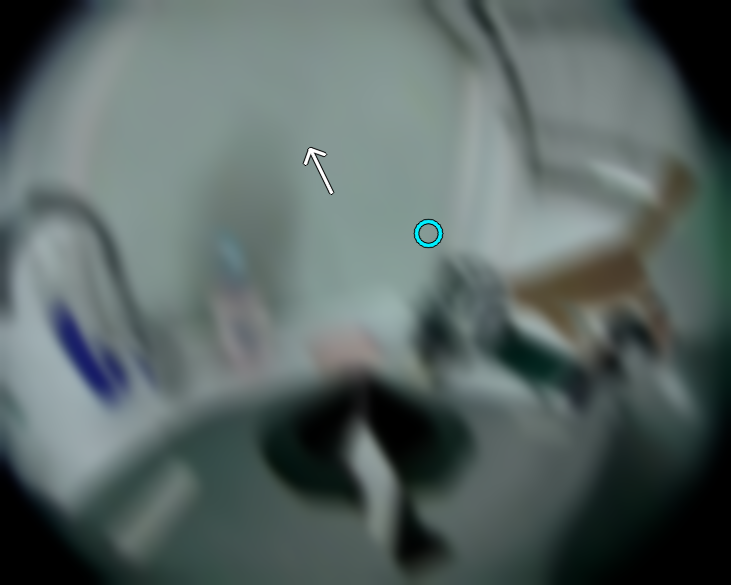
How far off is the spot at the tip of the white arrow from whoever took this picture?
14.3 in.
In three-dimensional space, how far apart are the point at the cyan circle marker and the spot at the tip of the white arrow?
28.1 in.
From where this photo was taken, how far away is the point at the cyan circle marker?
34.5 in.
